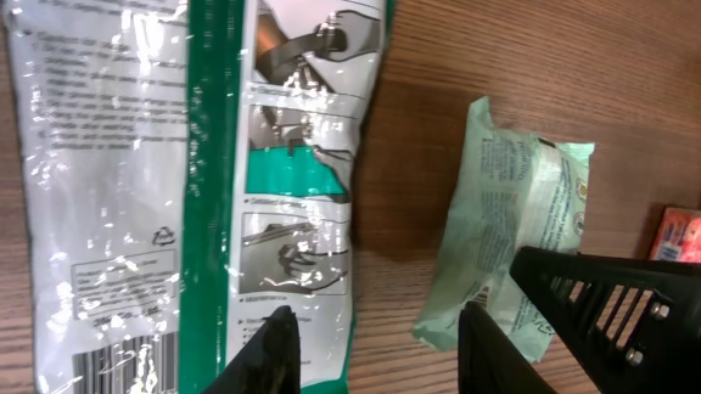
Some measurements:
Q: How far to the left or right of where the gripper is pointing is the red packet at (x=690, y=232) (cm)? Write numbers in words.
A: twenty-three centimetres right
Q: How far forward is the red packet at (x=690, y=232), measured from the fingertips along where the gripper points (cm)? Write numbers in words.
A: nineteen centimetres
